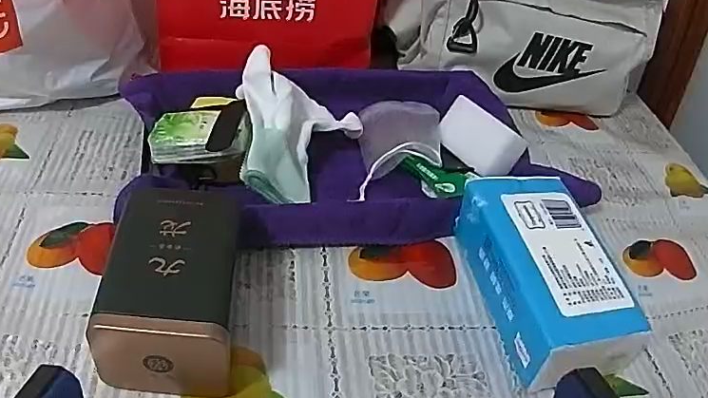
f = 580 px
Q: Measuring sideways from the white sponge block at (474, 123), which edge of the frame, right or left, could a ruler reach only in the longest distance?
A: left
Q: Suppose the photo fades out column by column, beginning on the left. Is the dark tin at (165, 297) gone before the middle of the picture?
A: yes
